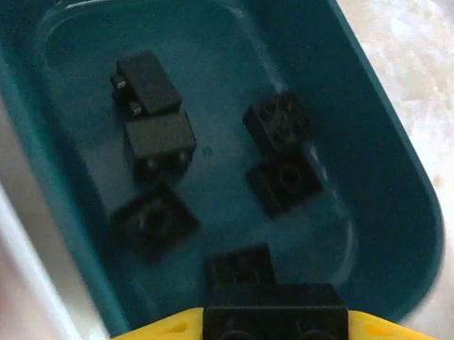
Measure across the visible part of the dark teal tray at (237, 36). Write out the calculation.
Physical span ≈ 16.9 cm
Edge pixels: (25, 151), (403, 132)
Span in the image = √((403 − 25)² + (151 − 132)²) = 378 px
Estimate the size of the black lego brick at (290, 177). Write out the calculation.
Physical span ≈ 3.5 cm
Edge pixels: (258, 197), (310, 166)
Span in the image = √((310 − 258)² + (197 − 166)²) = 61 px
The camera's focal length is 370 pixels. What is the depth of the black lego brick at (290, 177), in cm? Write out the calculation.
Distance from the camera = focal length × physical span / span in the image = 370 × 3.5 / 61 = 21.2 cm
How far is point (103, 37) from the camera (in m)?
0.21
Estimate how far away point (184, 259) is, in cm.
19.9
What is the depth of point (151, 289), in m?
0.19
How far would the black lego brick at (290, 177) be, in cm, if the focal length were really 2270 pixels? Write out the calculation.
Distance from the camera = focal length × physical span / span in the image = 2270 × 3.5 / 61 = 130.2 cm
